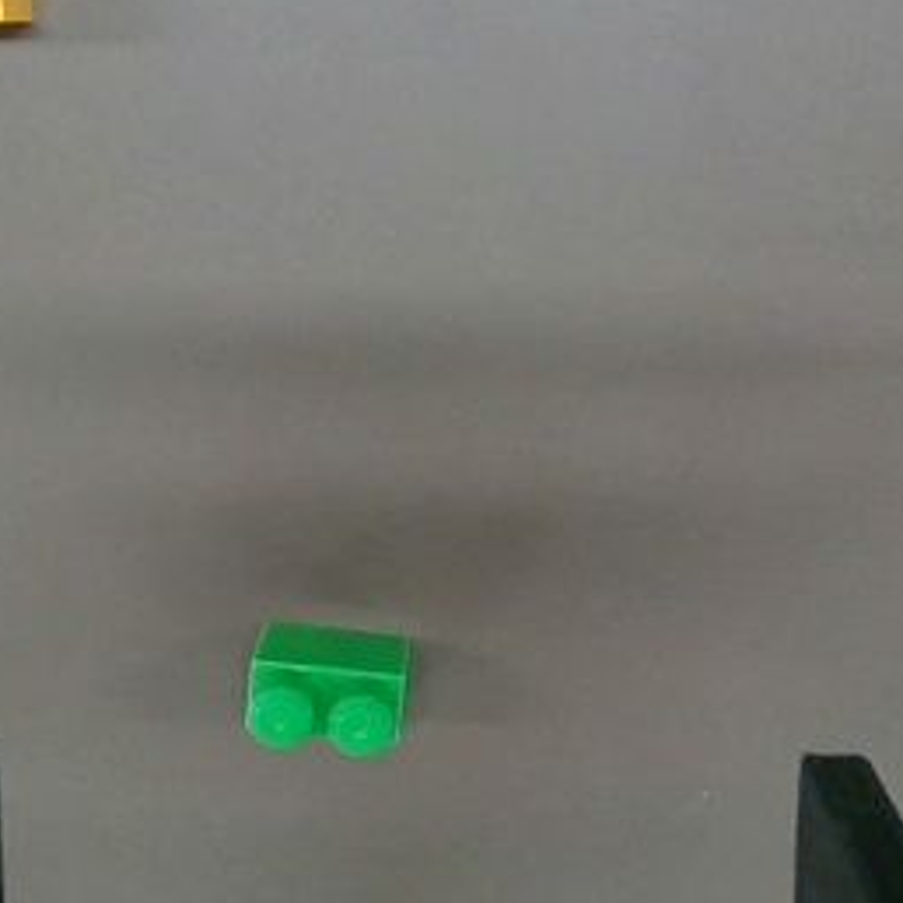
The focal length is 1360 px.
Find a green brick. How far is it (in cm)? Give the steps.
Pixel: (334, 680)
Endpoints: (248, 681), (405, 699)
Apparent size = sqrt((405 - 248)^2 + (699 - 681)^2) = 158 px
Real size: about 6.4 cm
Distance = focal length * real size / apparent size = 1360 * 6.4 / 158 = 55.1 cm
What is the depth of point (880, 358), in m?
0.568
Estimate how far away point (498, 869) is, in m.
0.607
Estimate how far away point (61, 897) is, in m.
0.604
